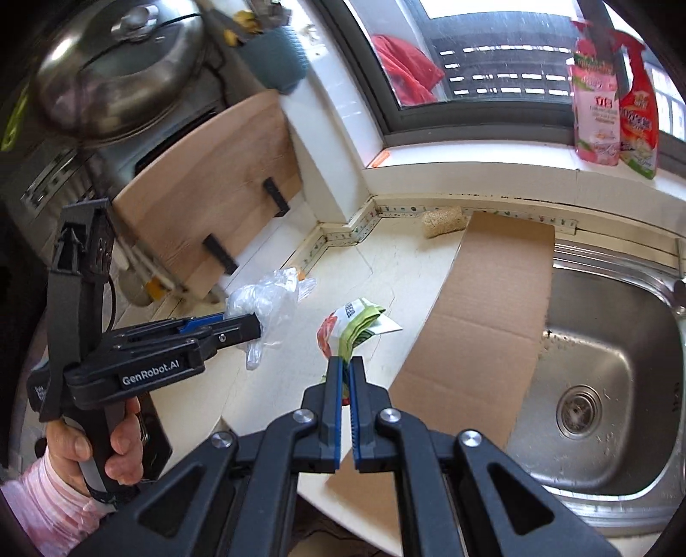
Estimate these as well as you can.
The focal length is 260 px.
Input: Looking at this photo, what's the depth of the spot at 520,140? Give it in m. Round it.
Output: Approx. 0.36 meters
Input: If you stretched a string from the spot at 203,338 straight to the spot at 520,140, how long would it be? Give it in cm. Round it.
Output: Approx. 58 centimeters
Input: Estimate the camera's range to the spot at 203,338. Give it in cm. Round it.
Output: Approx. 15 centimeters
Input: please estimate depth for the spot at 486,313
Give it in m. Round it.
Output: Approx. 0.32 meters
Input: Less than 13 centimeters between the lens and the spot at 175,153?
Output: No
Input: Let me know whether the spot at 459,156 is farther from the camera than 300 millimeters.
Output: Yes
